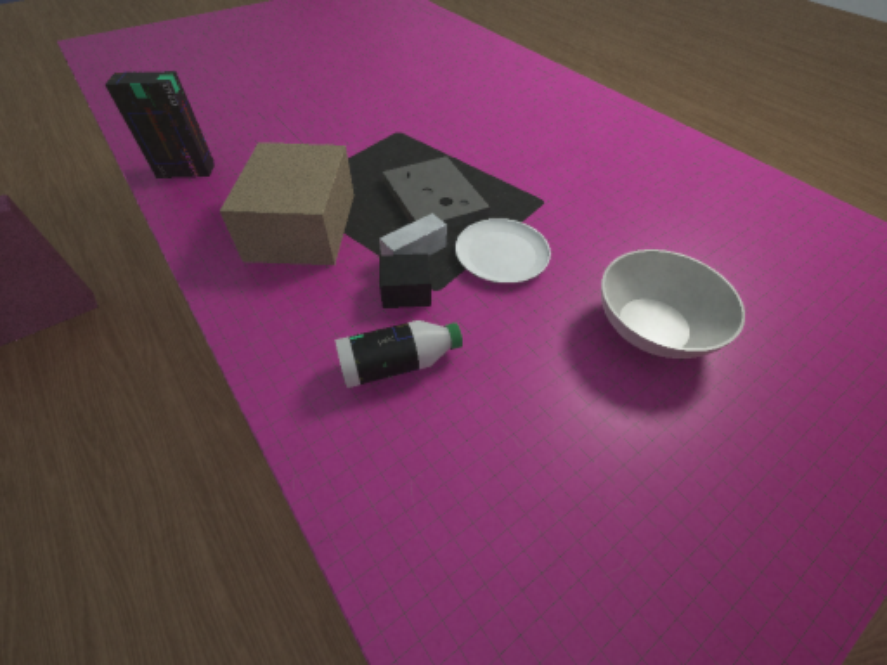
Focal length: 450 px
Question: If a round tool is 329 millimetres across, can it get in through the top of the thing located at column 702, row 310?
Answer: no

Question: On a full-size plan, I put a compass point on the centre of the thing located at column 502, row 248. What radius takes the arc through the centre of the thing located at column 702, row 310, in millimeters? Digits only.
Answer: 226

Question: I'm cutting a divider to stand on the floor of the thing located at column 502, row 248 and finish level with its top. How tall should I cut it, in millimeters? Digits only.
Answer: 10

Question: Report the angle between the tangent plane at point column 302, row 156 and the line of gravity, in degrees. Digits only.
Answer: 90

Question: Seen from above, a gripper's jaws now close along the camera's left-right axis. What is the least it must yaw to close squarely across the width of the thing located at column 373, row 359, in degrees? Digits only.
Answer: 71

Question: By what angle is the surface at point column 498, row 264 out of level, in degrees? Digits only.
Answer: 0

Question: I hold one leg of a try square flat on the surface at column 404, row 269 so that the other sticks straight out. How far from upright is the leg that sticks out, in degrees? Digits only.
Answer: 0

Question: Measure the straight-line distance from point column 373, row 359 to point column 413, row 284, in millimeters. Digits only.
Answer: 123

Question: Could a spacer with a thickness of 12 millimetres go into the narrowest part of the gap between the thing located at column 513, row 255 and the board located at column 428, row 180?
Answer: yes

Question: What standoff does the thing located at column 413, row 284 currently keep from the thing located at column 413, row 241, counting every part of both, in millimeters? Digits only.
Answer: 9

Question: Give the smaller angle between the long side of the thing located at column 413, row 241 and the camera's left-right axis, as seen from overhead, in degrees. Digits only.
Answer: 38

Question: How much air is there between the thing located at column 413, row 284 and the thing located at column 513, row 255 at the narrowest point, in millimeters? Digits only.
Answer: 47

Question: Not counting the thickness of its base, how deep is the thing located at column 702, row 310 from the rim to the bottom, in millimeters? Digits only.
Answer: 53

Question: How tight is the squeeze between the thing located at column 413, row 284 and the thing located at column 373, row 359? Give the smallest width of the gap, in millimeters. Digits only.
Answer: 54

